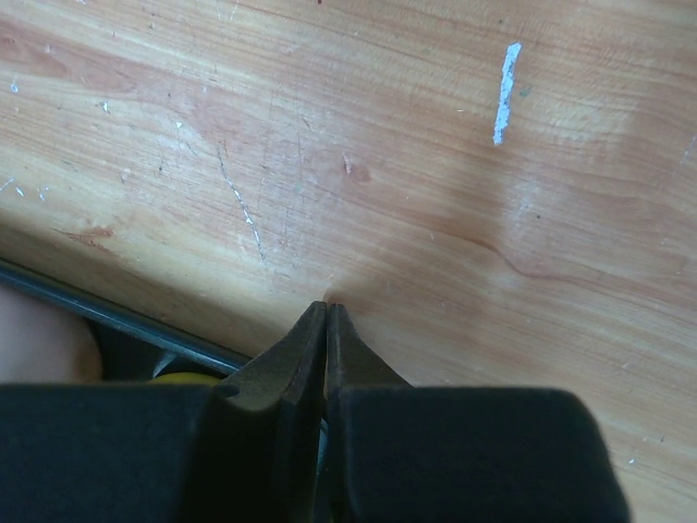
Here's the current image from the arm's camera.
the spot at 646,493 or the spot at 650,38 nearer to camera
I'd say the spot at 650,38.

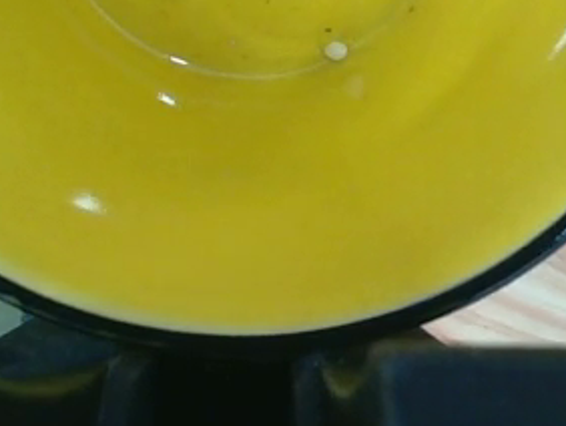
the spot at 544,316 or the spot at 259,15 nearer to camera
I'd say the spot at 259,15.

